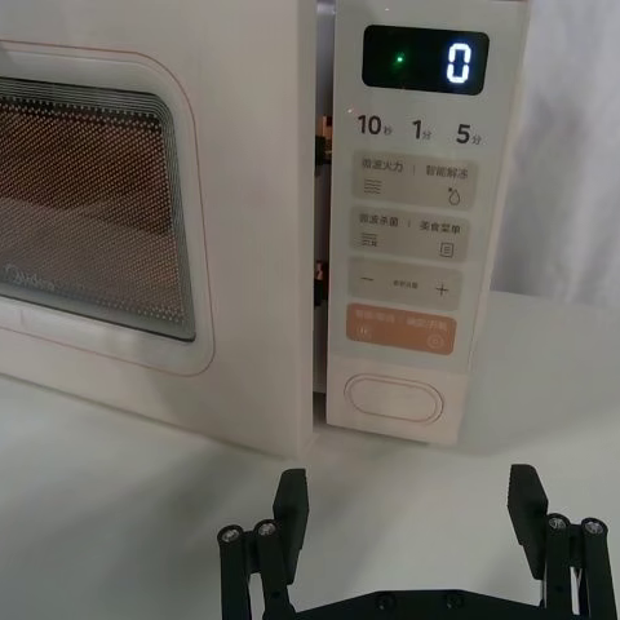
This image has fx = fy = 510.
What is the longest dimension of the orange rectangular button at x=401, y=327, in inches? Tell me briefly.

A ruler laid along the orange rectangular button at x=401, y=327 would read about 2.3 in.

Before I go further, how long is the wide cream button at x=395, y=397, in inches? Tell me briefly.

The real-world length of the wide cream button at x=395, y=397 comes to approximately 2.2 in.

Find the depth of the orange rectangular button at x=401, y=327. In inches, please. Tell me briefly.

The orange rectangular button at x=401, y=327 has a depth from the camera of 10.7 in.

